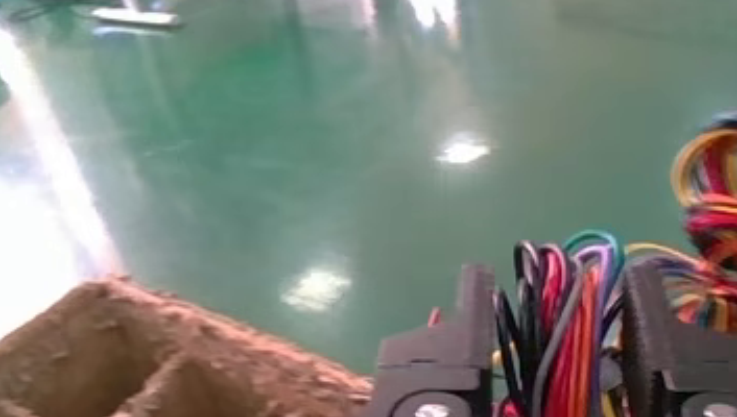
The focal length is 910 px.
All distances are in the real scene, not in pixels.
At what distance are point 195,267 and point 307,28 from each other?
1637 mm

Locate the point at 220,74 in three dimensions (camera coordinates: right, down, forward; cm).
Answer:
(-54.4, -50.3, 362.4)

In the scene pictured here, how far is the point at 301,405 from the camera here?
1.701 ft

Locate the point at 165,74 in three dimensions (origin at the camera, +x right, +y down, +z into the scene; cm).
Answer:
(-76.4, -51.2, 372.7)

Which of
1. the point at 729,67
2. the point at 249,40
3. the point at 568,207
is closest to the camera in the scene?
the point at 568,207

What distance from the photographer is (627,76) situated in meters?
2.932

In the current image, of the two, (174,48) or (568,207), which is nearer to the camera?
(568,207)

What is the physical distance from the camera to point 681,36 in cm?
310.5

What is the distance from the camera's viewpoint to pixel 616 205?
2303 mm

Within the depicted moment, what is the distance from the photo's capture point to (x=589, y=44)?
3.194 m

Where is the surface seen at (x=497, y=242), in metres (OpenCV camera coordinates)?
(0.331, 0.088, 2.284)

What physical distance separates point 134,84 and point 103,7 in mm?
1113

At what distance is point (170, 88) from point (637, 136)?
5.965 feet

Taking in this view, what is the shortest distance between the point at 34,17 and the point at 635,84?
3.056 metres

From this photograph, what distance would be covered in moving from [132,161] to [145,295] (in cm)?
259.4

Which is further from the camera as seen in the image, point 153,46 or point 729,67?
point 153,46

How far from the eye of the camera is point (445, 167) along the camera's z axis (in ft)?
8.715

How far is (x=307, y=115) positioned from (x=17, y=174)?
0.968 m

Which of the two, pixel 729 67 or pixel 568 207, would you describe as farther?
pixel 729 67

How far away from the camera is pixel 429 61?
3.315m

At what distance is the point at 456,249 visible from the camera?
2.302 m

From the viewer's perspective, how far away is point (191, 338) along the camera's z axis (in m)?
0.567

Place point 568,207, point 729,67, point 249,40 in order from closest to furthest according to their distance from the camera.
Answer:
1. point 568,207
2. point 729,67
3. point 249,40
